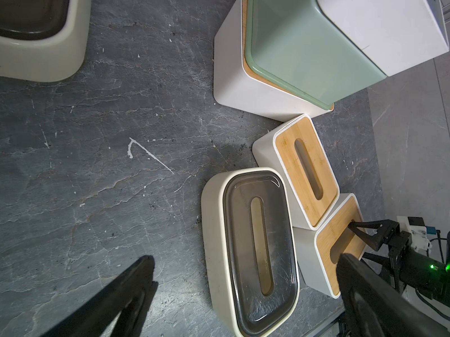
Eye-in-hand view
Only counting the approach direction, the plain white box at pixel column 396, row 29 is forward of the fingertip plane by 171 mm.
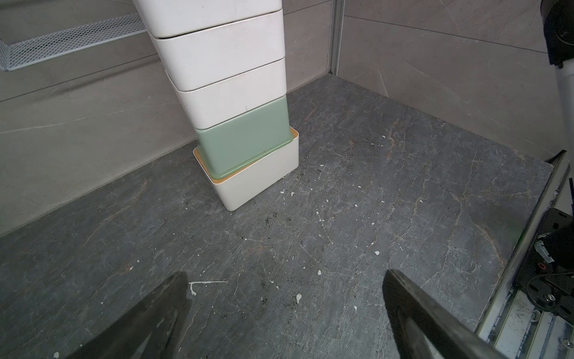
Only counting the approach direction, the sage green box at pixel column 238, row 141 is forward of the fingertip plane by 285 mm.
